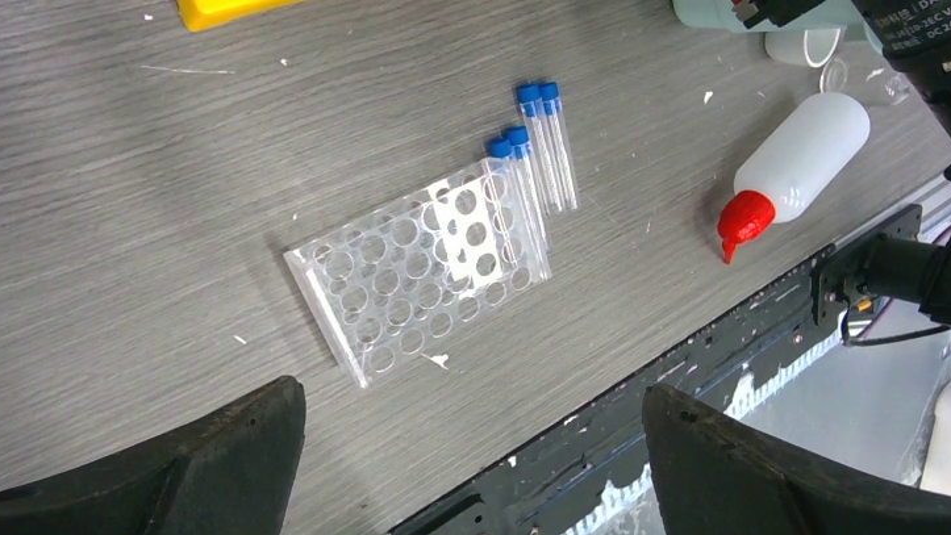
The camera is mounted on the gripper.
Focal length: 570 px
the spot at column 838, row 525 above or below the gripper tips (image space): Below.
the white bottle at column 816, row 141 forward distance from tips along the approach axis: 30.1 cm.
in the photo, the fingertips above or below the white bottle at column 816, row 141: Below.
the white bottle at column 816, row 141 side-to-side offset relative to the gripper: Right by 26.0 cm.
